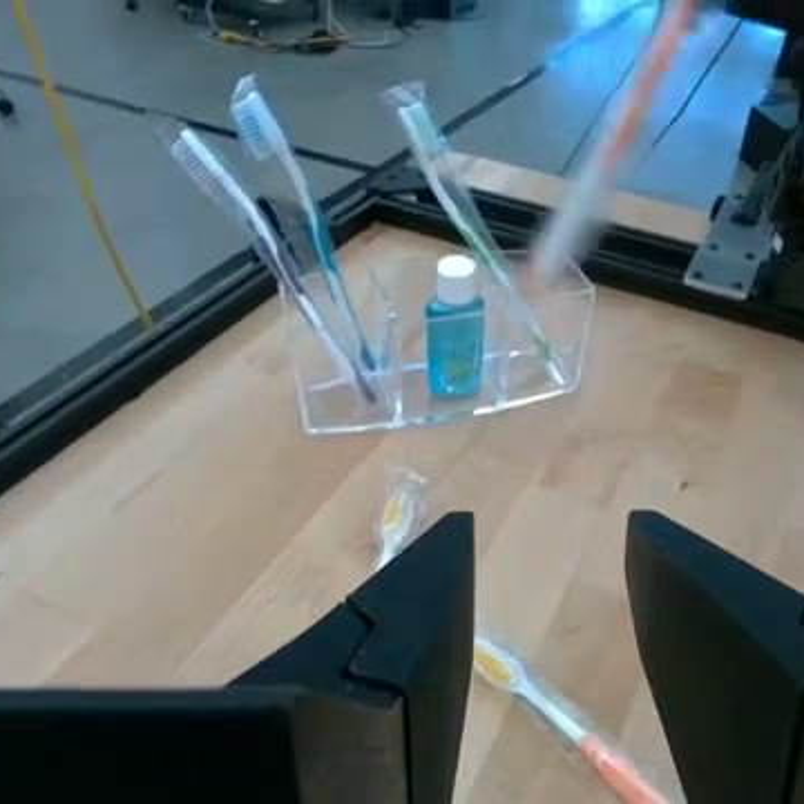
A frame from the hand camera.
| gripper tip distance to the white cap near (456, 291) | 32 cm. |
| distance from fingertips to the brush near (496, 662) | 24 cm. |
